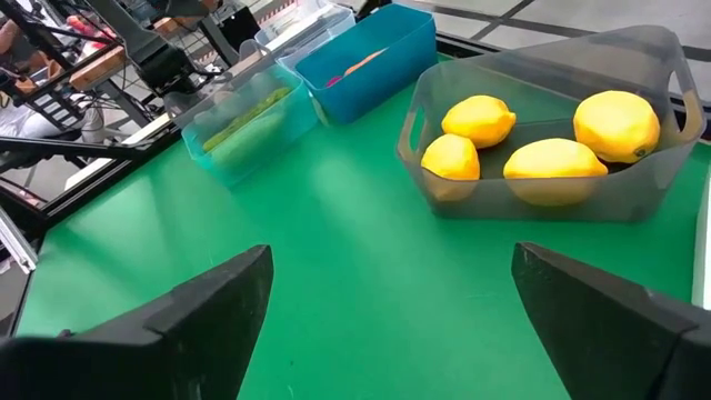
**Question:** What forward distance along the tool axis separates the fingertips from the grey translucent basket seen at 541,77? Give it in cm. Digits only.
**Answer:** 27.4

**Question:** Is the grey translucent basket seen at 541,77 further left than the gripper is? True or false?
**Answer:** false

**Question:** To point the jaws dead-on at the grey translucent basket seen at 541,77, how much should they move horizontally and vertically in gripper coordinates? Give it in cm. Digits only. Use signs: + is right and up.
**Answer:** (16.9, 4.7)

